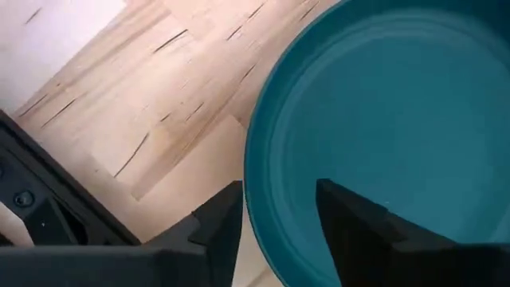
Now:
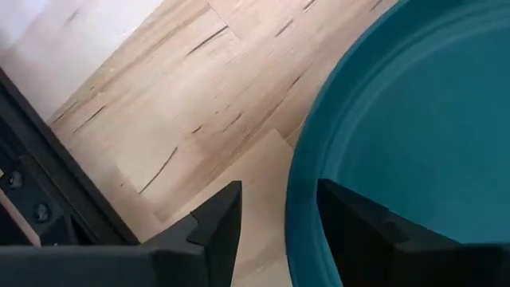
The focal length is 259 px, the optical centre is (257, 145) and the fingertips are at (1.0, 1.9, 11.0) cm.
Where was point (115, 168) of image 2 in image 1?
[89, 156]
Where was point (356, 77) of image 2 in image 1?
[291, 73]
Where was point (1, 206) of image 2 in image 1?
out of view
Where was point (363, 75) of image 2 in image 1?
[296, 71]
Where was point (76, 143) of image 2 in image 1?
[46, 136]
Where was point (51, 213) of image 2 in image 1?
[34, 198]
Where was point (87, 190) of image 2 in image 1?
[63, 178]
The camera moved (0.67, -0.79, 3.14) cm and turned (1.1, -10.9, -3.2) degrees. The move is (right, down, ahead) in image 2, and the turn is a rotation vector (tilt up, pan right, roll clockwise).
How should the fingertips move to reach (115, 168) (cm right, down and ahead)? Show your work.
Match in image 1: (89, 156)
Lens distortion: small
Without the rotation = (89, 156) rotated by (-1.1, 10.9, 3.2) degrees = (151, 152)
Parallax in x = 151 - 115 = 36 px
Pixels from centre = 151 - 257 = -106 px
Depth = (focal length * move right - pixels from centre * move ahead) / parallax = (259 * 0.67 - (-106) * 3.14) / 36 = (173.53 - (-332.84)) / 36 = 506.37 / 36 = 14.1 cm
Right of the camera = (x - centre x) * depth / focal length = (115 - 257) * 14.1 / 259 = -7.7 cm
Down from the camera = (y - centre y) * depth / focal length = (168 - 145) * 14.1 / 259 = 1.3 cm
Offset = (right, down, depth) - fingertips = (-7.7, 1.3, 14.1) - (1.0, 1.9, 11.0) = (-8.7, -0.6, 3.1) cm
Between the fingers? no
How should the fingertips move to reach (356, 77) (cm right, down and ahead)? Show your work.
Match in image 1: (291, 73)
Lens distortion: small
Without the rotation = (291, 73) rotated by (-1.1, 10.9, 3.2) degrees = (347, 79)
Parallax in x = 347 - 356 = -9 px, too small to triangulate
Depth by eye ≈ 11.4 cm
Right of the camera = (x - centre x) * depth / focal length = (356 - 257) * 11.4 / 259 = 4.4 cm
Down from the camera = (y - centre y) * depth / focal length = (77 - 145) * 11.4 / 259 = -3.0 cm
Offset = (right, down, depth) - fingertips = (4.4, -3.0, 11.4) - (1.0, 1.9, 11.0) = (3.4, -4.9, 0.4) cm
Between the fingers? no
